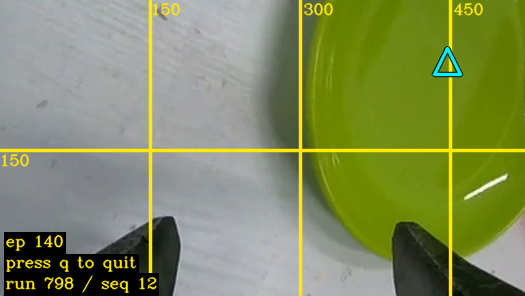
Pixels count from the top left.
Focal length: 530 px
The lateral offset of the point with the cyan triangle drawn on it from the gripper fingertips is 6.4 centimetres to the right.
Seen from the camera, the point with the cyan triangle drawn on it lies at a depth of 21.5 centimetres.
